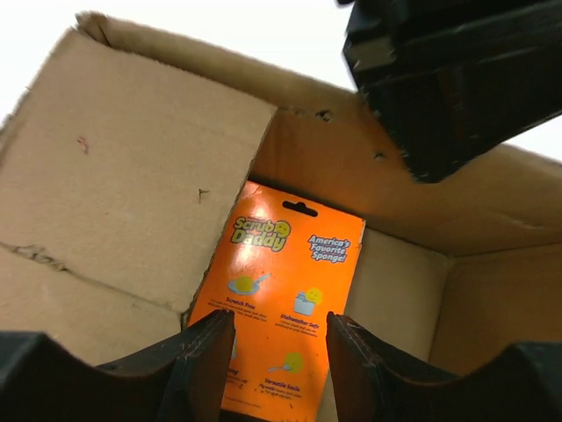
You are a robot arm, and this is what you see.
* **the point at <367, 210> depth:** 0.232 metres
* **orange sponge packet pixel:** <285, 272>
